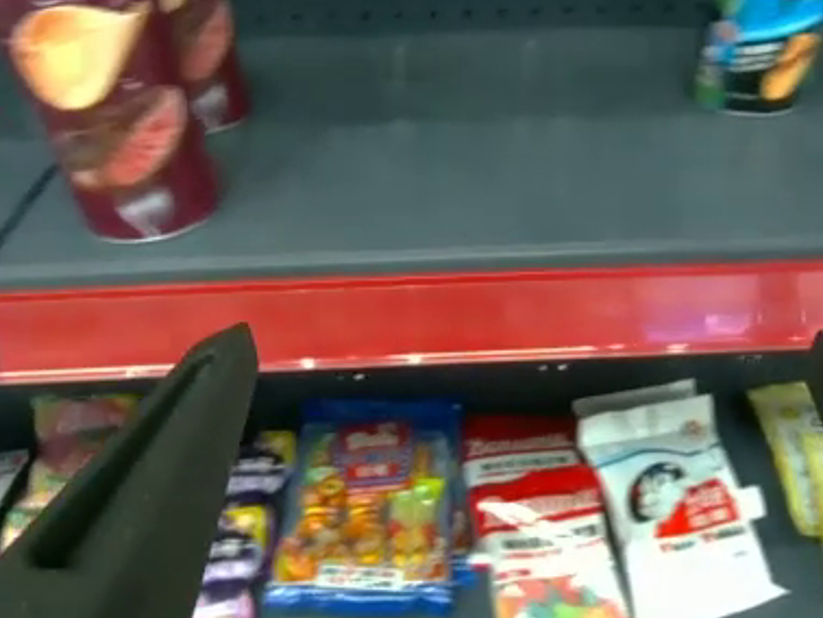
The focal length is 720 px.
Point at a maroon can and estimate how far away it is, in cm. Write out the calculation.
Location: (83, 31)
Edge pixels: (44, 121), (176, 56)
Size in the image = sqrt((176 - 44)**2 + (121 - 56)**2) = 147 px
Actual size ~ 5.9 cm
Distance from the camera = focal length * actual size / size in the image = 720 * 5.9 / 147 = 28.9 cm
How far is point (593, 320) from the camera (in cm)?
31.4
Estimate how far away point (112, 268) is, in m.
0.31
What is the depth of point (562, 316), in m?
0.31
